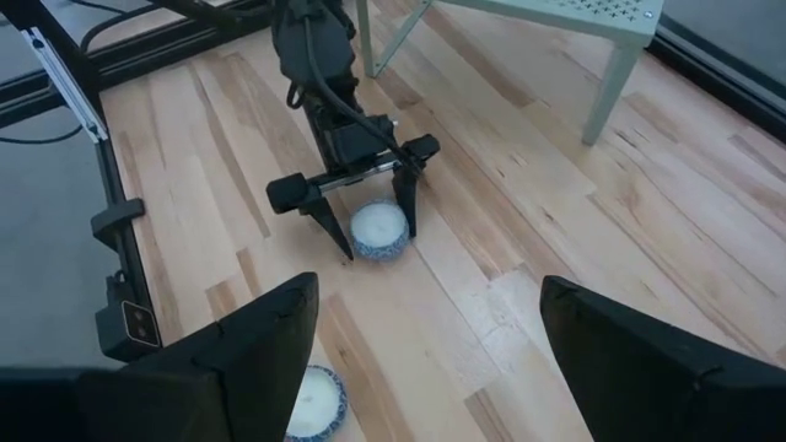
[INFO] remaining TCP advance to the white tealight at (377, 226): 29.0 cm
[INFO] fingertip-to-white tealight at (377, 226) lateral offset: 2.8 cm left
